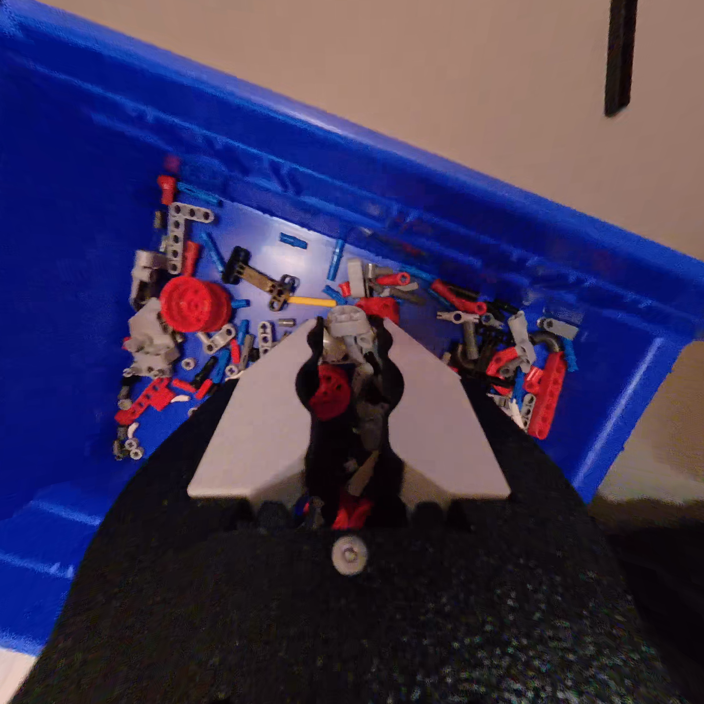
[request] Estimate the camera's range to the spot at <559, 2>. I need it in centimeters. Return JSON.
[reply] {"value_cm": 15.1}
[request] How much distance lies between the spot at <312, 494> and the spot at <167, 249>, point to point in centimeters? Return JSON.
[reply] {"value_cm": 17.4}
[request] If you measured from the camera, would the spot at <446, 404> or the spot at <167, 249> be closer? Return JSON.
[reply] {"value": "spot at <446, 404>"}
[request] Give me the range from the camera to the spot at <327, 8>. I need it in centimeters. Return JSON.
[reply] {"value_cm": 15.2}
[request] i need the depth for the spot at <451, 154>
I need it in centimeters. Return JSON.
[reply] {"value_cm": 16.8}
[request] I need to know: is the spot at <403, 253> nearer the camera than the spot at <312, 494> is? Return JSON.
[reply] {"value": true}
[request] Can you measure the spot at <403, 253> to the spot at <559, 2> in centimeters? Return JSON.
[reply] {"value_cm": 15.1}
